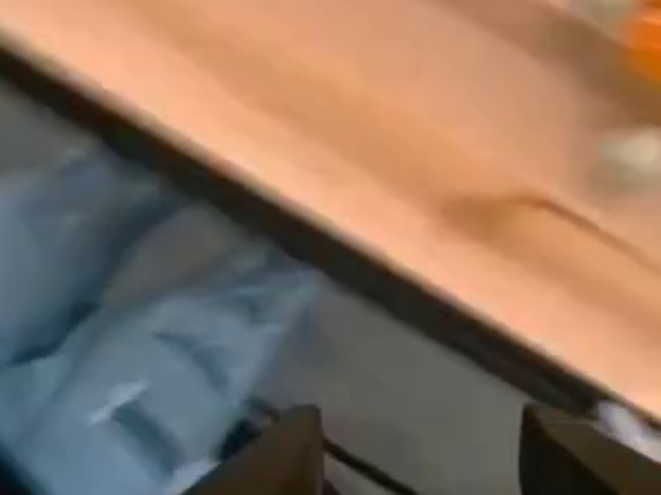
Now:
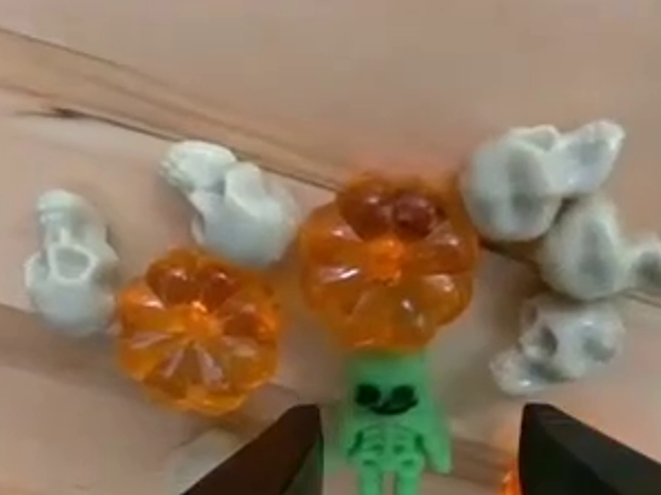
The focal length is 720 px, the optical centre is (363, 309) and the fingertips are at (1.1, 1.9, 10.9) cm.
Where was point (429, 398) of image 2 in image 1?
out of view
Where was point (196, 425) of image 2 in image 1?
[641, 117]
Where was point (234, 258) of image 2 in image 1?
out of view
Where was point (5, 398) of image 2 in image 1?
[500, 75]
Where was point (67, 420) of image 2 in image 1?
[533, 102]
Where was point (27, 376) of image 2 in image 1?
[524, 59]
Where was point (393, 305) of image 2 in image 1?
out of view
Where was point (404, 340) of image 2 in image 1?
out of view
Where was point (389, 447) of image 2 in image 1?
out of view
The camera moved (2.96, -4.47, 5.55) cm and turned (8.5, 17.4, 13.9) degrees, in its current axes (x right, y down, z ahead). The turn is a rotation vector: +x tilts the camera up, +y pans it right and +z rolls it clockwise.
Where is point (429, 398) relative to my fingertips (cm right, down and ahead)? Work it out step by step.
Same point in image 1: out of view, so can't triangulate
Estimated depth ≈ 10.7 cm
Right of the camera = (x - centre x) · depth / focal length = (429 - 363) · 10.7 / 720 = 1.0 cm
Down from the camera = (y - centre y) · depth / focal length = (398 - 309) · 10.7 / 720 = 1.3 cm
Offset = (right, down, depth) - fingertips = (1.0, 1.3, 10.7) - (1.1, 1.9, 10.9) = (-0.1, -0.6, -0.2) cm
Between the fingers? yes
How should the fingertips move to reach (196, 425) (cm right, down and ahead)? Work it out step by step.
Same point in image 1: (641, 117)
Lens distortion: small
Corrected for the turn = (641, 117) rotated by (-8.5, -17.4, -13.9) degrees = (370, 205)
Shift in y = 205 - 425 = -220 px
Pixels from centre = 205 - 309 = -104 px
Depth = (focal length · move down - pixels from centre · move ahead) / shift = (720 · (-4.47) - (-104) · 5.55) / (-220) = (-3218.4 - (-577.2)) / (-220) = -2641.2 / (-220) = 12.0 cm
Right of the camera = (x - centre x) · depth / focal length = (196 - 363) · 12.0 / 720 = -2.8 cm
Down from the camera = (y - centre y) · depth / focal length = (425 - 309) · 12.0 / 720 = 1.9 cm
Offset = (right, down, depth) - fingertips = (-2.8, 1.9, 12.0) - (1.1, 1.9, 10.9) = (-3.9, 0.0, 1.1) cm
Between the fingers? maybe
